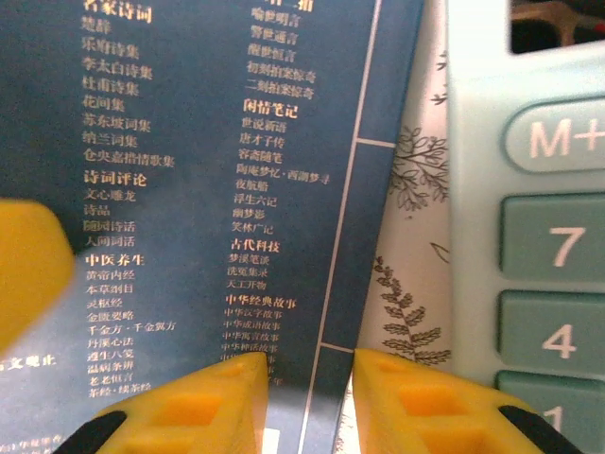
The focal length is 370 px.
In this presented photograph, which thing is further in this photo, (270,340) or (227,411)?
(270,340)

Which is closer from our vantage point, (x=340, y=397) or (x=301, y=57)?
(x=301, y=57)

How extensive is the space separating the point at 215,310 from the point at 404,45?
0.076 m

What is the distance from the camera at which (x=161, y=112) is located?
7.9cm

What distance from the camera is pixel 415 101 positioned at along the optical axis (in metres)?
0.082

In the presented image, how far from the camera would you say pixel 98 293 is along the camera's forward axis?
0.292ft

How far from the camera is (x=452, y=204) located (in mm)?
74

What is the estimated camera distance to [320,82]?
0.267ft

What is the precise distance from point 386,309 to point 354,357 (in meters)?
0.014

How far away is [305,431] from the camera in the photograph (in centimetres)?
10.3

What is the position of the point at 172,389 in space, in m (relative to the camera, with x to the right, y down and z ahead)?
(-0.026, 0.031, 0.071)

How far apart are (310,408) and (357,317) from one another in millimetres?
30

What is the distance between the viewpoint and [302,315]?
0.308 feet

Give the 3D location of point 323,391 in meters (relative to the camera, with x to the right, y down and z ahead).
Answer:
(0.005, 0.044, 0.099)

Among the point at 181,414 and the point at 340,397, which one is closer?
the point at 181,414

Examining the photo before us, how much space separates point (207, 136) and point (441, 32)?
5.5cm

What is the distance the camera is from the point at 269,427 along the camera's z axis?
103 millimetres
